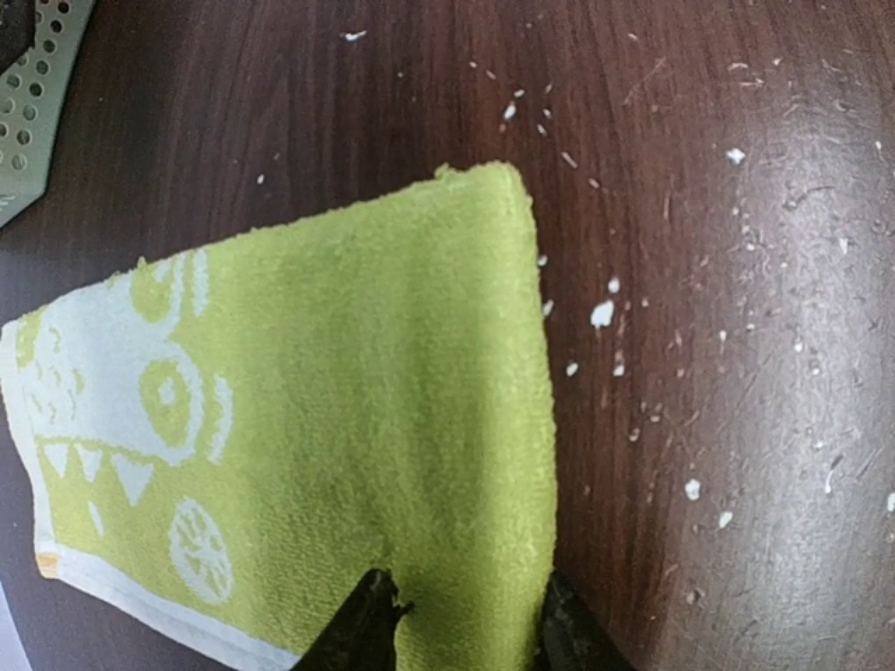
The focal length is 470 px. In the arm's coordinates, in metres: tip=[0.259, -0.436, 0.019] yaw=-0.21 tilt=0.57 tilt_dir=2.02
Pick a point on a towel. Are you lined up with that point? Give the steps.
Towel: at (271, 413)
Going straight down, the gripper lands at: (464, 593)
Error right in the picture ≈ -0.046 m
Error up in the picture ≈ 0.038 m
Picture right, in the arm's axes = (cos(yaw), sin(yaw)) = (cos(-0.21), sin(-0.21)) = (0.978, -0.208)
Picture up, in the arm's axes = (-sin(yaw), cos(yaw)) = (0.208, 0.978)
Move = error right × picture right + error up × picture up = -0.046 × (0.978, -0.208) + 0.038 × (0.208, 0.978) = (-0.037, 0.047) m
Goal = tip + move = (0.259, -0.436) + (-0.037, 0.047) = (0.222, -0.389) m
Distance to move = √((-0.037)² + 0.047²) = 0.060 m
Lined up (within 0.02 m)? 0.060 ≥ 0.02, so no
